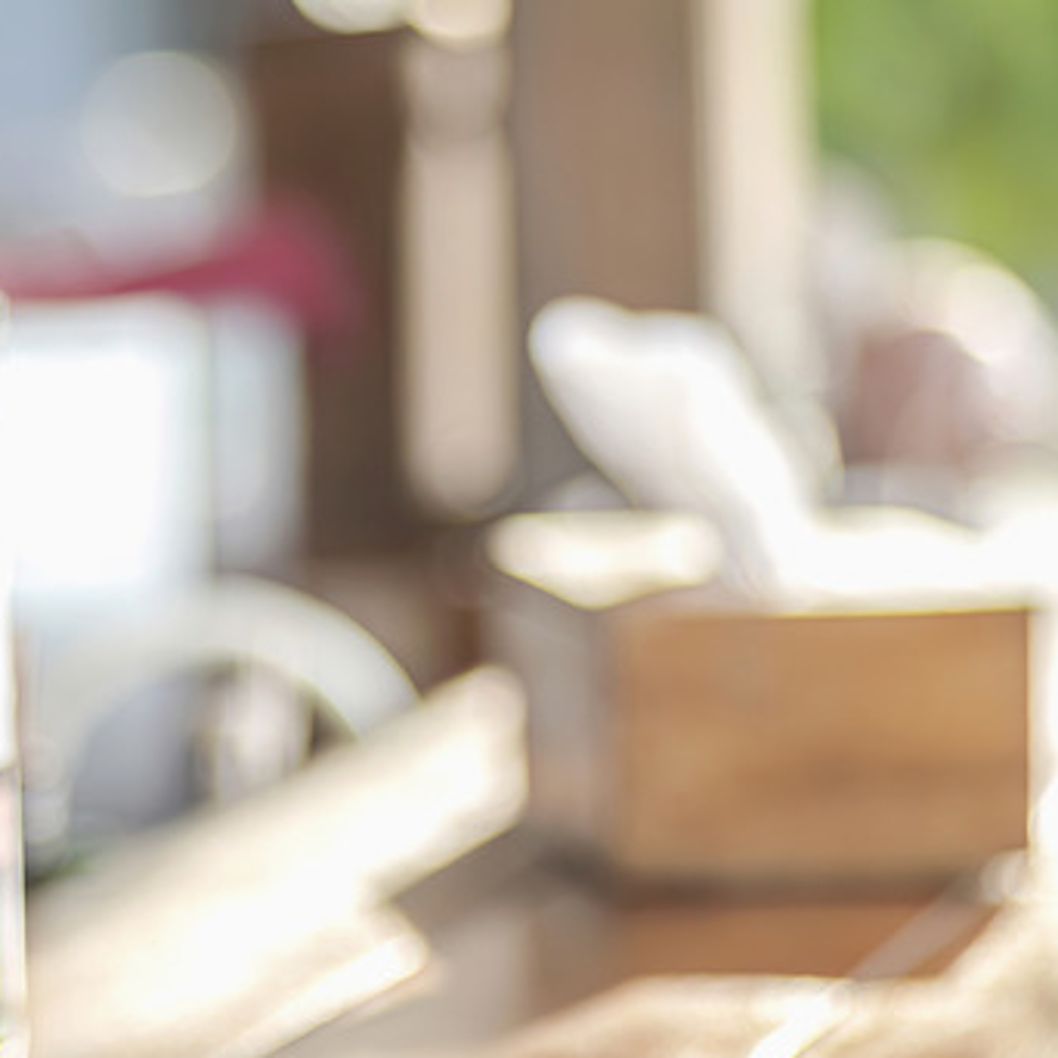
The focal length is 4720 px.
> i need the depth for the spot at pixel (598,784)
I need it in metres. Digits only.
1.78
> Tell me how far into the scene the wooden box @ (756,713) sits, measured from the camera. I need it in metres. Digits only.
1.74
> How long would a straight line from the spot at pixel (994,753) to the wooden box @ (756,713) be in metres? Digits only.
0.09
